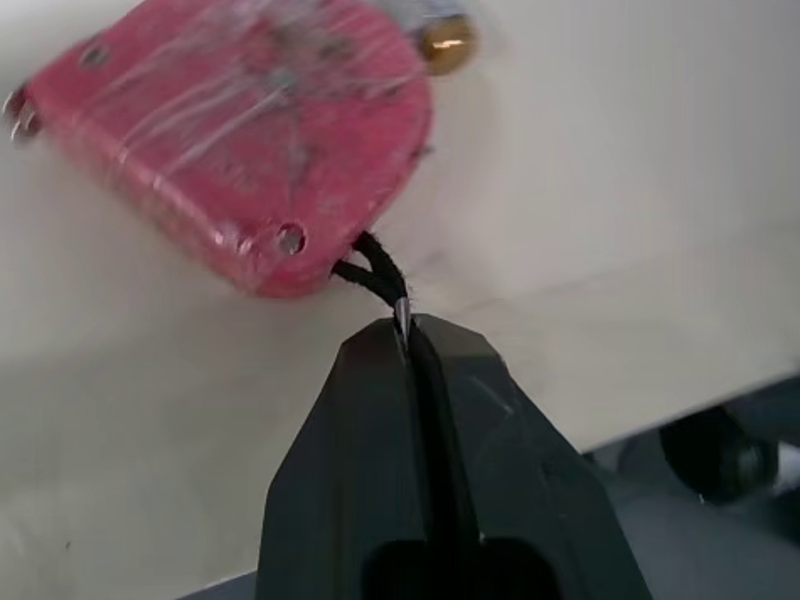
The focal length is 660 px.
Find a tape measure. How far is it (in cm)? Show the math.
Position in the image: (233, 120)
Edges: (125, 17), (386, 206)
Span in the image = sqrt((386 - 125)^2 + (206 - 17)^2) = 322 px
Actual span ≈ 5.5 cm
Depth = focal length * actual span / span in the image = 660 * 5.5 / 322 = 11.3 cm
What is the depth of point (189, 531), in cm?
9.6
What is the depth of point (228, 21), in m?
0.114
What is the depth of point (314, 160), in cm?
10.4
